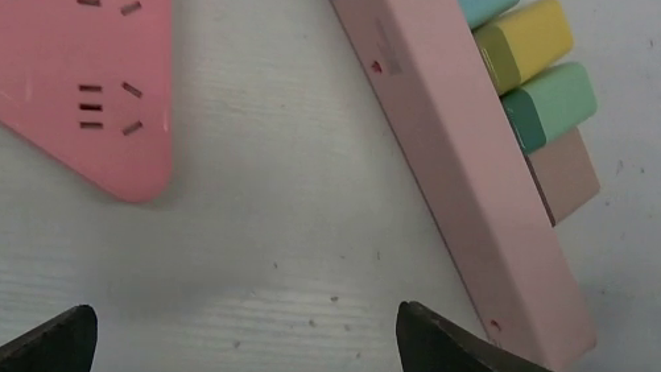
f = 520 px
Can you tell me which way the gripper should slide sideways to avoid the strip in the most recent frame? Left
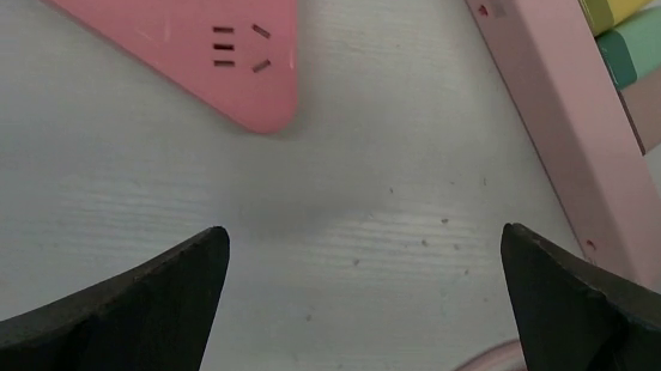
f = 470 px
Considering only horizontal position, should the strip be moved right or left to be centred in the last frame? Left
